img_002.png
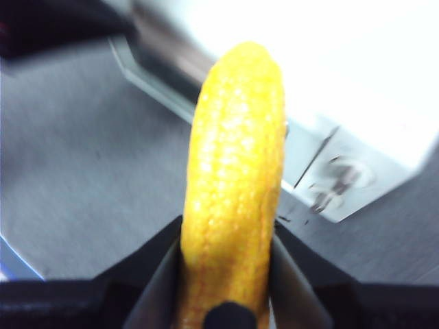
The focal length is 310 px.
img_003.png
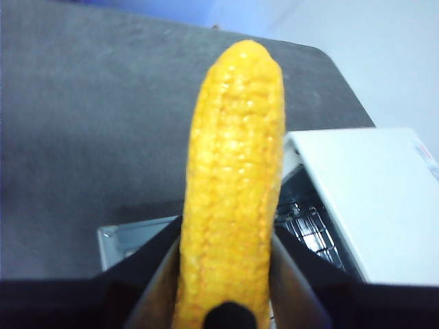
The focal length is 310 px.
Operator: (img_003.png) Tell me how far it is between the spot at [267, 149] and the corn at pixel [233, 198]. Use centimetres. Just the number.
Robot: 1.9
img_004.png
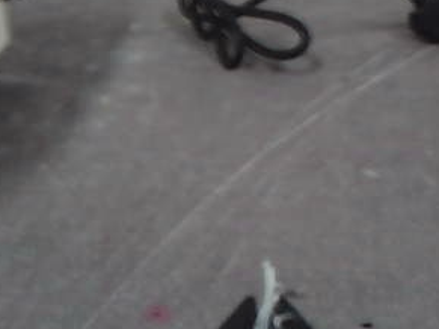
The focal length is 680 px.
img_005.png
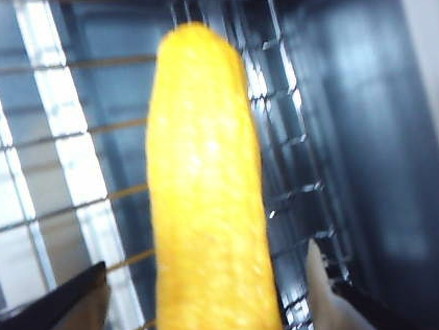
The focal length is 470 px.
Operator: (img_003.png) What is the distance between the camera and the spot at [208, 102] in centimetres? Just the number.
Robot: 9.7
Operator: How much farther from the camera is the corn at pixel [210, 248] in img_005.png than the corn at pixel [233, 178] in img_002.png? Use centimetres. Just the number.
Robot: 4.0
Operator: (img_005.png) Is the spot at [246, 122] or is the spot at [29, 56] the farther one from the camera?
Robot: spot at [29, 56]
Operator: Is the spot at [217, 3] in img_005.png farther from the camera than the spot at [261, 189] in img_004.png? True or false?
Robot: false
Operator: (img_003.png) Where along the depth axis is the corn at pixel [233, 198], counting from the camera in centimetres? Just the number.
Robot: 9.4
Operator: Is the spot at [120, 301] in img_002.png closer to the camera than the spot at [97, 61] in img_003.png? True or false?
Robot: true
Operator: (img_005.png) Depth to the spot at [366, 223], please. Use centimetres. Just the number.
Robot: 28.3
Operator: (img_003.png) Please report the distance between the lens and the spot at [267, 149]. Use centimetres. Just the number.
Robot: 9.6
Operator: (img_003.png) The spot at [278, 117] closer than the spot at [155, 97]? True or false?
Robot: true
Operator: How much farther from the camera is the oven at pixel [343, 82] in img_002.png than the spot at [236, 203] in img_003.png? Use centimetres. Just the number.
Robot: 14.9
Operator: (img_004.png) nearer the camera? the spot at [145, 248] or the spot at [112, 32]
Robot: spot at [145, 248]
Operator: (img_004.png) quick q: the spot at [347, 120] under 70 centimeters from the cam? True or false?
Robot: true
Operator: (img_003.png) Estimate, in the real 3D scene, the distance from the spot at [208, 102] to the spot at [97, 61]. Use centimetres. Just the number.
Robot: 48.9
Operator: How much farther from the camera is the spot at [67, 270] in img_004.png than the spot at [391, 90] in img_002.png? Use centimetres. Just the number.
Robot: 7.7
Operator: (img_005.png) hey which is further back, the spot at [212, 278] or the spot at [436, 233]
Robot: spot at [436, 233]
